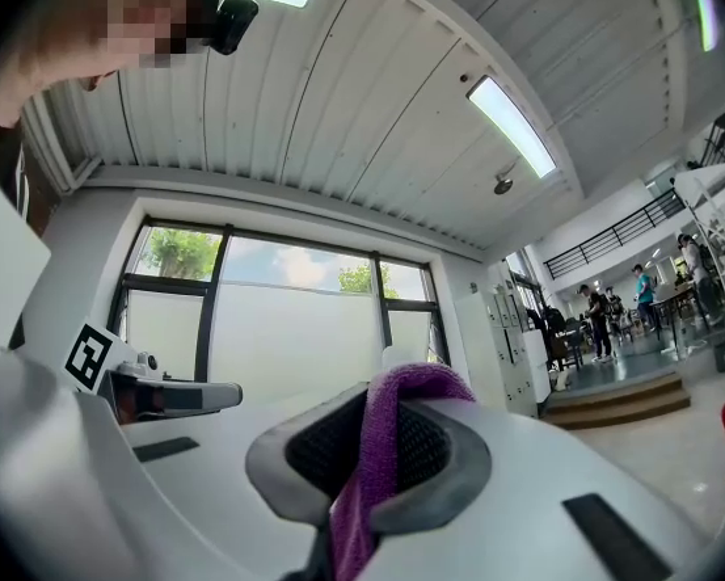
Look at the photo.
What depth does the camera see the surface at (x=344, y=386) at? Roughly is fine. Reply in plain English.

The camera is separated from the surface at (x=344, y=386) by 1.8 metres.

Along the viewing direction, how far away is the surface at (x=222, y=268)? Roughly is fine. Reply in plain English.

The surface at (x=222, y=268) lies at roughly 1.6 metres from the camera.

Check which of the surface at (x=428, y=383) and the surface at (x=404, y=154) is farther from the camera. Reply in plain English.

Comparing the surface at (x=428, y=383) with the surface at (x=404, y=154), the object at greater depth is the surface at (x=404, y=154).

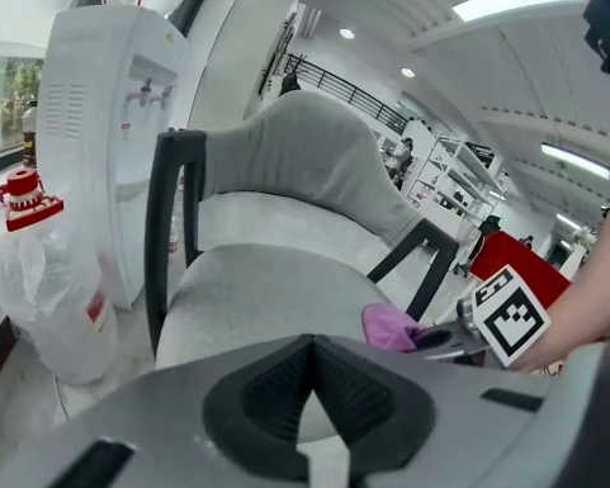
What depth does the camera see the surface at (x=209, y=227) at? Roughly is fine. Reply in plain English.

The camera is separated from the surface at (x=209, y=227) by 1.2 metres.

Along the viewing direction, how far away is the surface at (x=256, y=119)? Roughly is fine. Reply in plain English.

The surface at (x=256, y=119) lies at roughly 0.4 metres from the camera.

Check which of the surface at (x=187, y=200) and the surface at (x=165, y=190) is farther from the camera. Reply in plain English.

Comparing the surface at (x=187, y=200) with the surface at (x=165, y=190), the object at greater depth is the surface at (x=187, y=200).

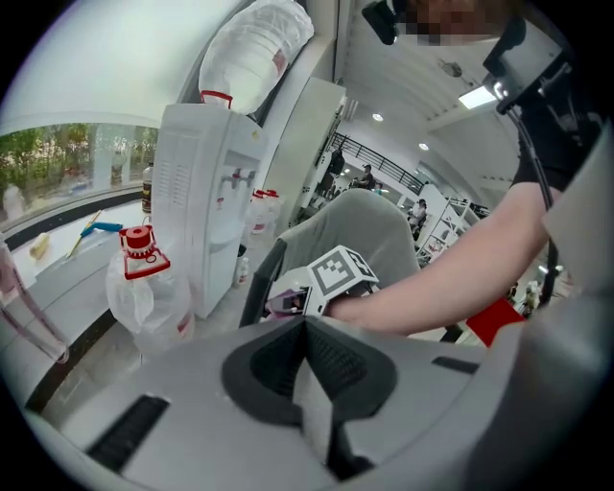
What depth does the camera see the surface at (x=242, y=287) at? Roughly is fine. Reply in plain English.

The camera is separated from the surface at (x=242, y=287) by 0.9 metres.

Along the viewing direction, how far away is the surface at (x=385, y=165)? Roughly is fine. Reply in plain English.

The surface at (x=385, y=165) lies at roughly 5.0 metres from the camera.

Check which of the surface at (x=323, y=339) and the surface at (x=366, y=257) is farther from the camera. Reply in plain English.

Comparing the surface at (x=323, y=339) with the surface at (x=366, y=257), the object at greater depth is the surface at (x=366, y=257).

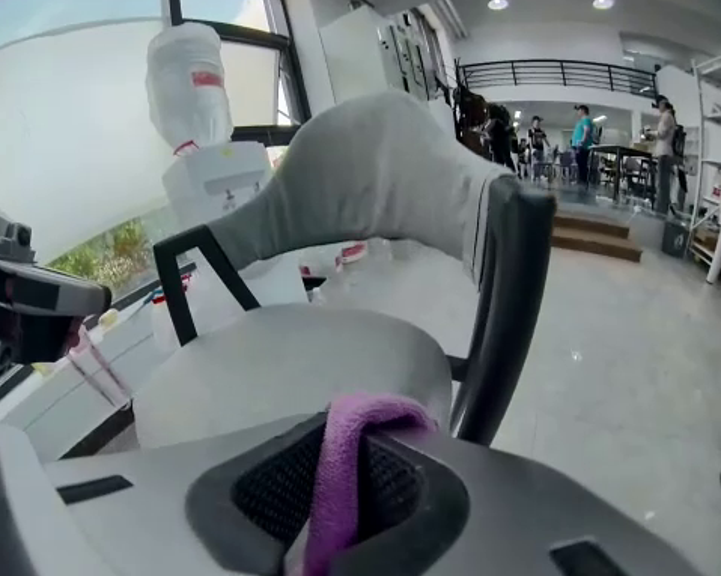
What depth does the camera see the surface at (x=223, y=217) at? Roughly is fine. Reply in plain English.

The camera is separated from the surface at (x=223, y=217) by 0.4 metres.

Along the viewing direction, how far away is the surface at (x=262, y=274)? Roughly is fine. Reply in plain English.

The surface at (x=262, y=274) lies at roughly 0.8 metres from the camera.

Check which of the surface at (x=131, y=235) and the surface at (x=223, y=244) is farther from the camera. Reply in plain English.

Comparing the surface at (x=131, y=235) with the surface at (x=223, y=244), the object at greater depth is the surface at (x=131, y=235).

